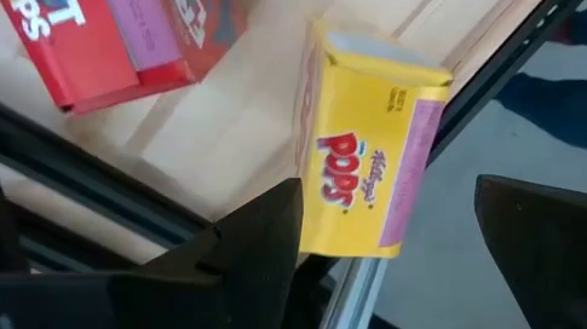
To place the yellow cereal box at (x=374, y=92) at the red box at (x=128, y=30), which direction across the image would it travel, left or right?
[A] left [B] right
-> A
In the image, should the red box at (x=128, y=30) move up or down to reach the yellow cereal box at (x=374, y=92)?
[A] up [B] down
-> B
